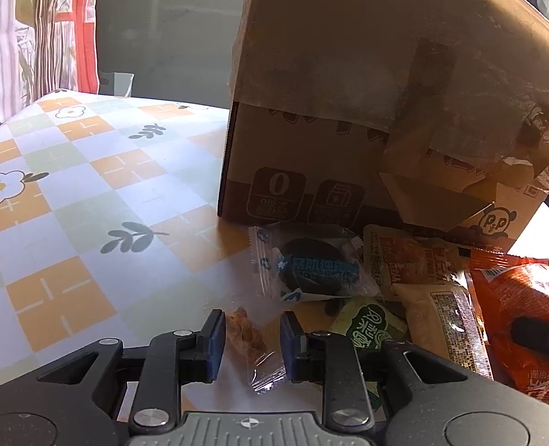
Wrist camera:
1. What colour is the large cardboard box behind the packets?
Brown
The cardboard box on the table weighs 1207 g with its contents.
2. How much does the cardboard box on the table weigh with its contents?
The cardboard box weighs 1207 g with its contents.
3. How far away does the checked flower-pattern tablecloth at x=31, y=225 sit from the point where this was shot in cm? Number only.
20.2
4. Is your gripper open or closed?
Your gripper is open, with a gap between its two black fingers.
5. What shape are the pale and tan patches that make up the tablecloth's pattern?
Squares
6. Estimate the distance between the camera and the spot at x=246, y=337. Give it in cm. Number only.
17.9
